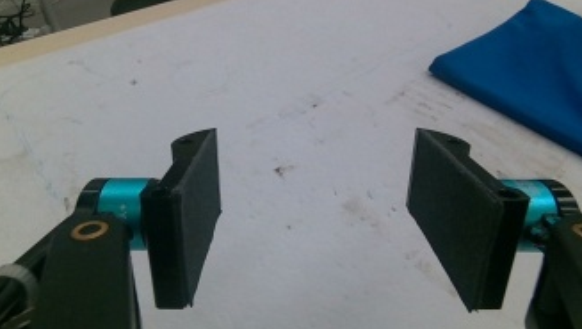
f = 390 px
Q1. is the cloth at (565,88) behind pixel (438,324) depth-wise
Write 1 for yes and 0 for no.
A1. 1

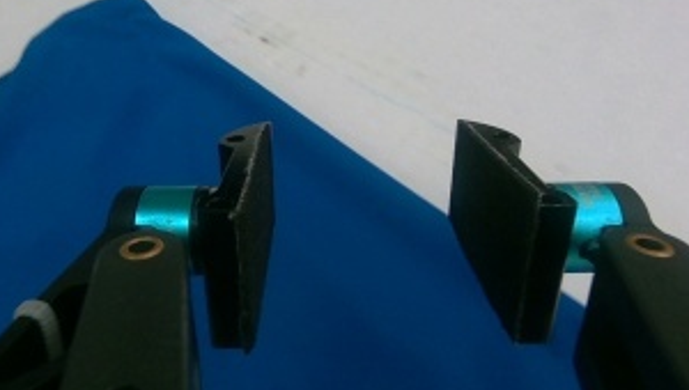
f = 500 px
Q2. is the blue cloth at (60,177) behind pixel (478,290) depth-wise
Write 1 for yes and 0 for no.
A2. 1

